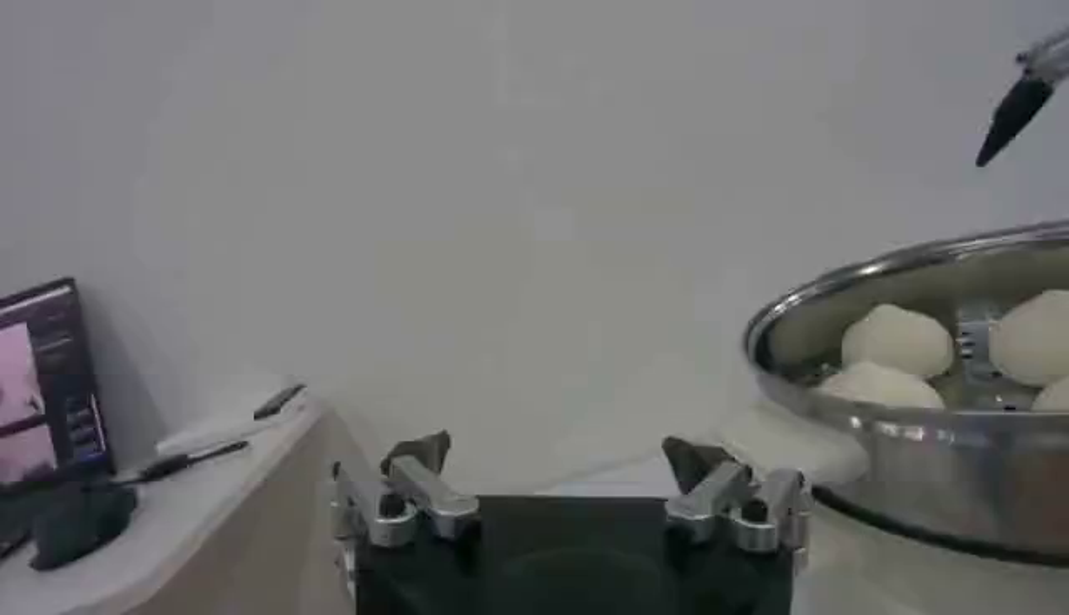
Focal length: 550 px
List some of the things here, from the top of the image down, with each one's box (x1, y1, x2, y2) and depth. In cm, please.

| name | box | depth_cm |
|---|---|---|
| metal steamer pot | [743, 221, 1069, 565] | 23.4 |
| black computer monitor | [0, 279, 114, 495] | 69.9 |
| white steamed bun | [989, 291, 1069, 386] | 35.7 |
| white steamed bun | [842, 304, 954, 379] | 39.7 |
| white steamed bun | [818, 361, 945, 409] | 34.0 |
| white steamed bun | [1032, 378, 1069, 413] | 28.3 |
| black pen | [134, 440, 249, 483] | 63.0 |
| black computer mouse | [30, 483, 139, 570] | 49.0 |

